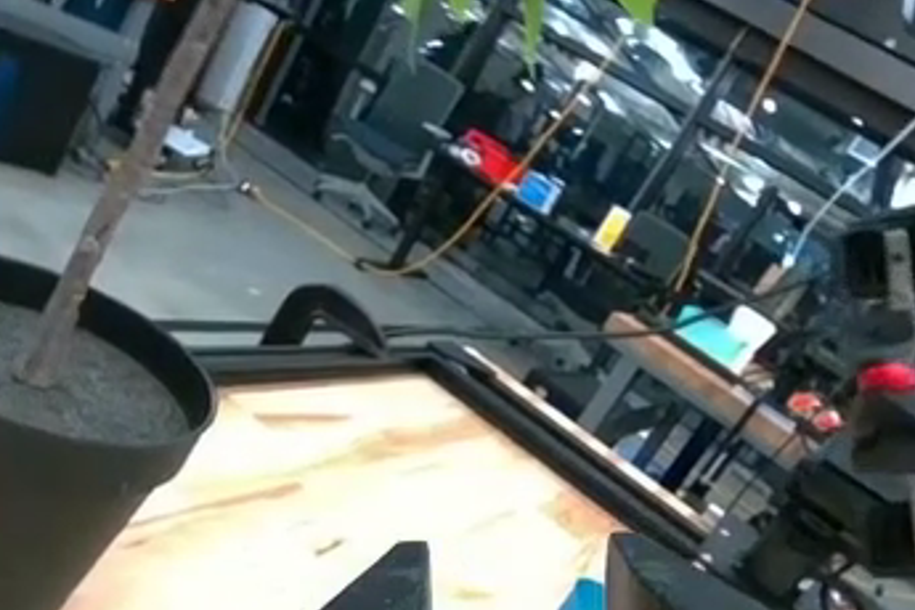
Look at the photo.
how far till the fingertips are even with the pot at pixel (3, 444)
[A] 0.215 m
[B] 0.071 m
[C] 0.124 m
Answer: C
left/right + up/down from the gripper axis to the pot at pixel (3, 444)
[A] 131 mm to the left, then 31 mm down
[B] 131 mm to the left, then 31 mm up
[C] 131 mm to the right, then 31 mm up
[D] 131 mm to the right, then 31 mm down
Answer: A
